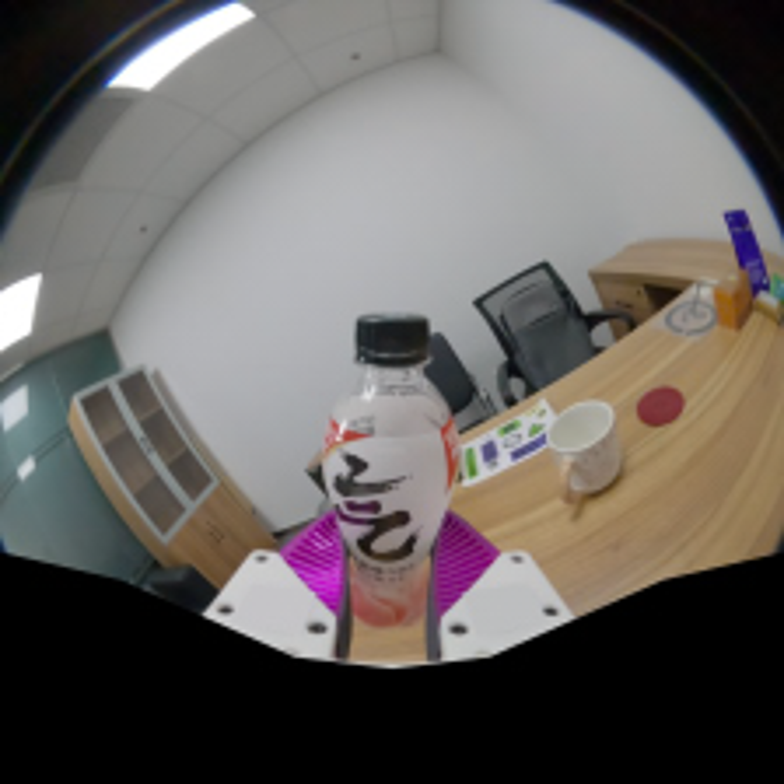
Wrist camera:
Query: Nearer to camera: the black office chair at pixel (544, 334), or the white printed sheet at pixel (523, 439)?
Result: The white printed sheet.
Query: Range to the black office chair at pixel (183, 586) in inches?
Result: 42 inches.
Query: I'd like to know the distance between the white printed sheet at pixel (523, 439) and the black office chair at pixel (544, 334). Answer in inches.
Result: 29 inches.
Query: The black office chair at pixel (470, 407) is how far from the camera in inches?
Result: 67 inches.
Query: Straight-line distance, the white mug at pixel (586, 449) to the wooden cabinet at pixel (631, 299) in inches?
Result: 41 inches.
